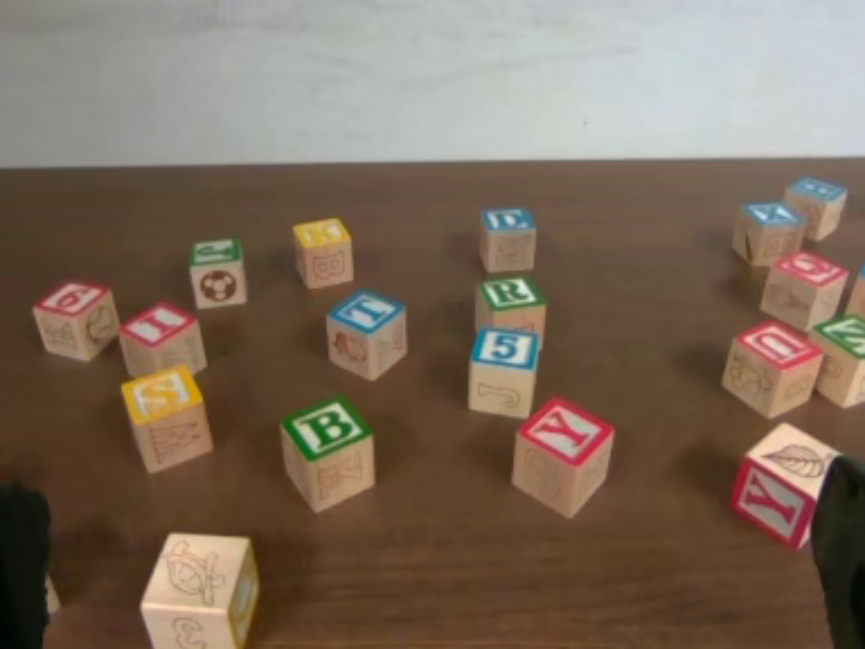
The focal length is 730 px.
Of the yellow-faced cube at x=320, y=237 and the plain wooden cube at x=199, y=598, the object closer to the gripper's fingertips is the plain wooden cube.
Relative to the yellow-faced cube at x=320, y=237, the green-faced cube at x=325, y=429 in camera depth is closer.
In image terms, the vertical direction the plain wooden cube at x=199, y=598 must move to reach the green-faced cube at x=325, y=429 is up.
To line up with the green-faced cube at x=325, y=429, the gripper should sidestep left.
